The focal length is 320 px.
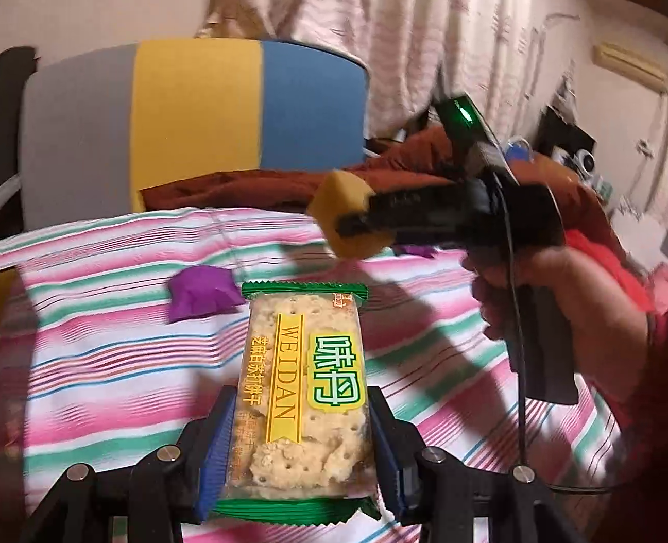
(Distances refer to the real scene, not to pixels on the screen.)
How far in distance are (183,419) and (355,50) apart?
127.9cm

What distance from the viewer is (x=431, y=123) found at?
1.139 m

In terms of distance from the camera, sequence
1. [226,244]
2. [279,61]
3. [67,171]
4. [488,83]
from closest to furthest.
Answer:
[226,244] → [67,171] → [279,61] → [488,83]

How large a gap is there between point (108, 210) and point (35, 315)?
714mm

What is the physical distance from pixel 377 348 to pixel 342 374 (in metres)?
0.136

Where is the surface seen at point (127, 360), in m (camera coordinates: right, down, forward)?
(-0.141, 0.058, 0.177)

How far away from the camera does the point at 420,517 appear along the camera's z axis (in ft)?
0.187

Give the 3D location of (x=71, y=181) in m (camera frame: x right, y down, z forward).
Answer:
(-0.728, -0.287, 0.646)

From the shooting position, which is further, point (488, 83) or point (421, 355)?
point (488, 83)

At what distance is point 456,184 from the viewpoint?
17.4 cm

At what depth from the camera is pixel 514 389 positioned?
0.752 ft

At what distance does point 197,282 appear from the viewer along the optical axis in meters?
0.234

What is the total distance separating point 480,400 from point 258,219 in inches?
12.80

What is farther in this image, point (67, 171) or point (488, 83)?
point (488, 83)

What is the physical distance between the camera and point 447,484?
0.059 metres

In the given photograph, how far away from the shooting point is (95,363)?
16.7 centimetres

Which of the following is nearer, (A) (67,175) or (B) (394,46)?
(A) (67,175)

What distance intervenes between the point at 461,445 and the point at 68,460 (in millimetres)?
246

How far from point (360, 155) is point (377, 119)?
293mm

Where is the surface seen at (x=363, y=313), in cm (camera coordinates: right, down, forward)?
(2.6, 3.7, 27.7)

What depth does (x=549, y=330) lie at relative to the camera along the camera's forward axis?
158 millimetres

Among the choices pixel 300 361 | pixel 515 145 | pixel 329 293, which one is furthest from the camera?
pixel 515 145

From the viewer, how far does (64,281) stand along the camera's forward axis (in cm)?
22.8
